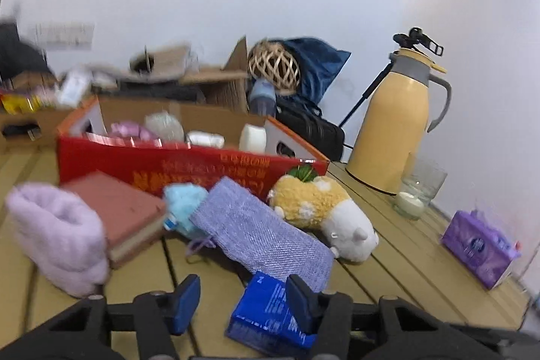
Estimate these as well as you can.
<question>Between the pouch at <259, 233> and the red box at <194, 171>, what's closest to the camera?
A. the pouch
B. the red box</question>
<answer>A</answer>
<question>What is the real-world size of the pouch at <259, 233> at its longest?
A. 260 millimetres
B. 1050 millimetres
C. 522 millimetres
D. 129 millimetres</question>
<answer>D</answer>
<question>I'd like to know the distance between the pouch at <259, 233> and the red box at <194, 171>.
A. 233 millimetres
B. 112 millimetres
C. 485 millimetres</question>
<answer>B</answer>
